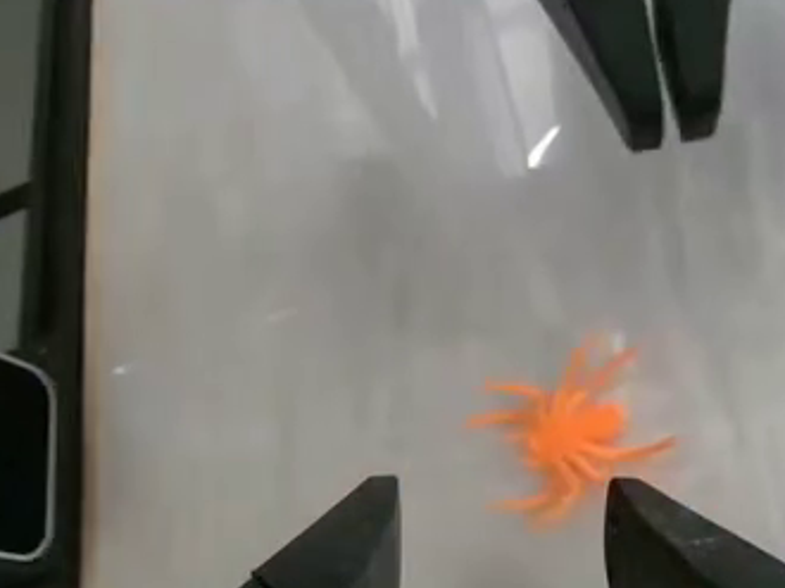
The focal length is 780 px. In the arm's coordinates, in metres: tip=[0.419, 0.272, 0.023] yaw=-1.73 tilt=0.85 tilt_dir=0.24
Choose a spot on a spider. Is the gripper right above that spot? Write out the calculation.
Spider: pixel (572, 427)
Where the gripper would land: (565, 556)
Offset right in the image ≈ 0.002 m
Offset up in the image ≈ 0.023 m
Image right, in the arm's axes = (cos(yaw), sin(yaw)) = (cos(-1.73), sin(-1.73)) = (-0.159, -0.987)
Image up, in the arm's axes = (-sin(yaw), cos(yaw)) = (0.987, -0.159)
Move = offset right × image right + offset up × image up = 0.002 × (-0.159, -0.987) + 0.023 × (0.987, -0.159) = (0.022, -0.006) m
Goal = tip + move = (0.419, 0.272) + (0.022, -0.006) = (0.441, 0.266) m
Length of the move = √(0.022² + (-0.006)²) = 0.023 m
Lined up (within 0.02 m)? 0.023 ≥ 0.02, so no
